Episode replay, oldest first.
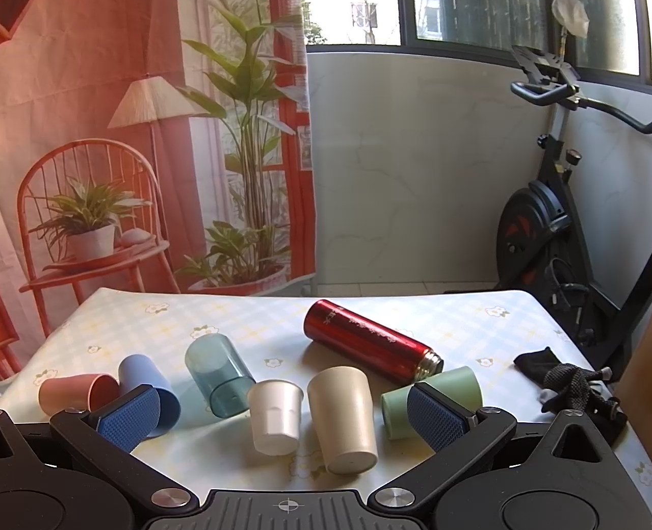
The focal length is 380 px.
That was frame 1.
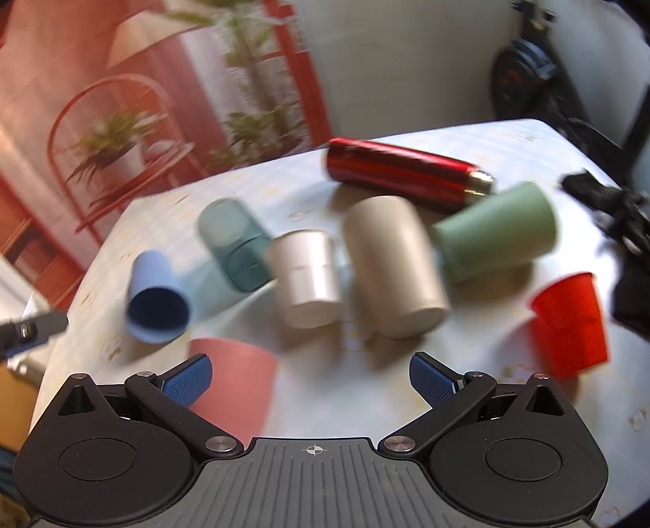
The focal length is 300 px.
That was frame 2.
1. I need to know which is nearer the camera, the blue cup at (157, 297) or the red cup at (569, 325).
red cup
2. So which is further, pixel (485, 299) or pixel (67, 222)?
pixel (67, 222)
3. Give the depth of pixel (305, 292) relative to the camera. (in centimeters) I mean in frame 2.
24.1
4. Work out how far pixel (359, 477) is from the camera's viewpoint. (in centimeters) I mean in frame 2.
4.8
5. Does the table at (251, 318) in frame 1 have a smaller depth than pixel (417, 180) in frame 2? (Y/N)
N.
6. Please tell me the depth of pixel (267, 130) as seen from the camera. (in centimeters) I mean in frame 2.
96.6
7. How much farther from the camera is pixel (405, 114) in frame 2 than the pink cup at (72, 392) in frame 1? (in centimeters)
88.9
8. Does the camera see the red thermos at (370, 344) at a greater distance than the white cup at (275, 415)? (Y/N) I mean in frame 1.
Y.
